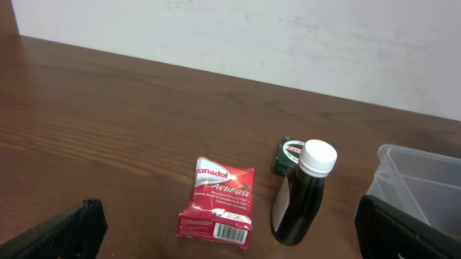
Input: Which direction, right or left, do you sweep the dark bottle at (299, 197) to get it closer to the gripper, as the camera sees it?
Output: left
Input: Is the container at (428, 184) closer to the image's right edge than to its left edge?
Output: yes
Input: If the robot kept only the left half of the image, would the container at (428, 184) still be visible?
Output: no
